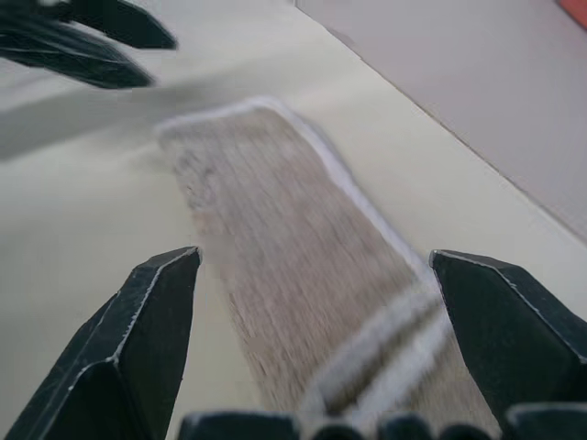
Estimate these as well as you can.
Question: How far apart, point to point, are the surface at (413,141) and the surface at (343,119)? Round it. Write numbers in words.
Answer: Five centimetres.

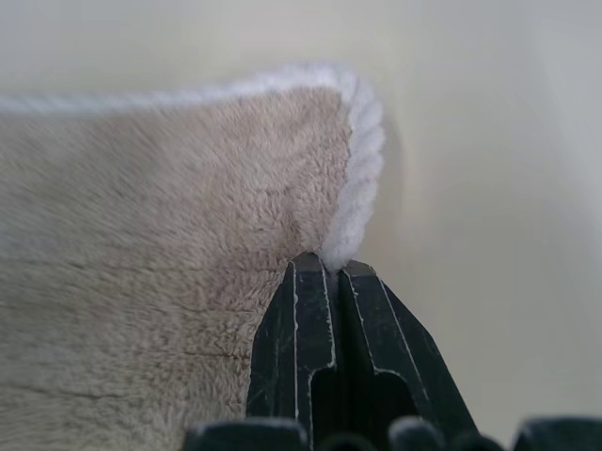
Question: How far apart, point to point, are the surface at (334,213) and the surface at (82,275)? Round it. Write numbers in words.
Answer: Seven centimetres.

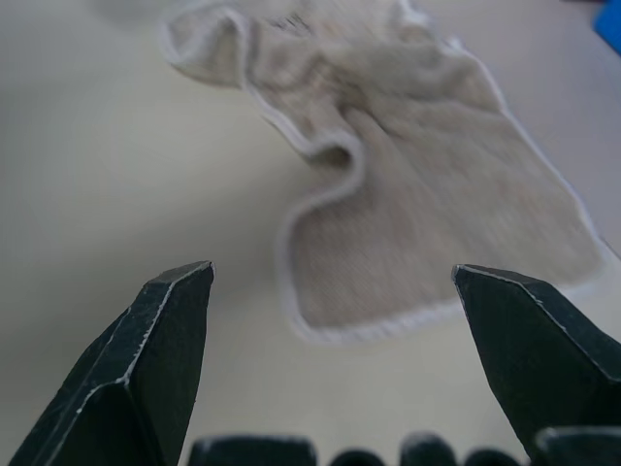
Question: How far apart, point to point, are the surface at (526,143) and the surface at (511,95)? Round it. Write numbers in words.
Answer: Five centimetres.

